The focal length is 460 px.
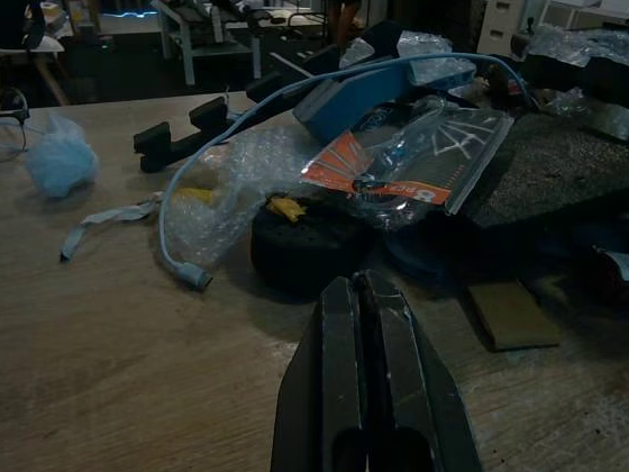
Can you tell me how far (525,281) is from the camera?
285mm

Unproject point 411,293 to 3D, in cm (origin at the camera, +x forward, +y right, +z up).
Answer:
(27.6, 5.9, -3.5)

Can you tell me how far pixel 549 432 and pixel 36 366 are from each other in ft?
0.770

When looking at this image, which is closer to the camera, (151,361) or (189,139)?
(151,361)

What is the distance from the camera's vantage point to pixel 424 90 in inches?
13.78

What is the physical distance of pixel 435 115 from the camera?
0.331 m

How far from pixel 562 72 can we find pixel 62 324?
39.2 cm

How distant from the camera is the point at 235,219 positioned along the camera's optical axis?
0.273 meters

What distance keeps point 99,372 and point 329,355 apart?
0.590 ft

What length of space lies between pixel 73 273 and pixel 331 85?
0.223 m

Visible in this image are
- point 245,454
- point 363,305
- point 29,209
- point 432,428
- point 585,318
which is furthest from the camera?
point 29,209

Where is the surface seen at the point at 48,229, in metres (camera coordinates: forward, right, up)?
(0.314, -0.179, 0.004)

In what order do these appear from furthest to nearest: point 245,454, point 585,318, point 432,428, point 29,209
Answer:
1. point 29,209
2. point 585,318
3. point 245,454
4. point 432,428

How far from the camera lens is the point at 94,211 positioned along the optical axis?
1.103 feet

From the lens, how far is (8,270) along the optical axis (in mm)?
275

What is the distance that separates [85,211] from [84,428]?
0.608ft

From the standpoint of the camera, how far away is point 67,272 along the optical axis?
0.276m

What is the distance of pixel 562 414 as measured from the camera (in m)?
0.203

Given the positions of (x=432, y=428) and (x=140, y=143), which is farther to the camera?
(x=140, y=143)

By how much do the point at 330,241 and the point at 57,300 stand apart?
154mm

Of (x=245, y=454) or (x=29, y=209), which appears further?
(x=29, y=209)

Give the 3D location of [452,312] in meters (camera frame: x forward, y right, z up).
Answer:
(0.261, 0.079, -0.044)

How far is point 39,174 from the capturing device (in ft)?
1.101
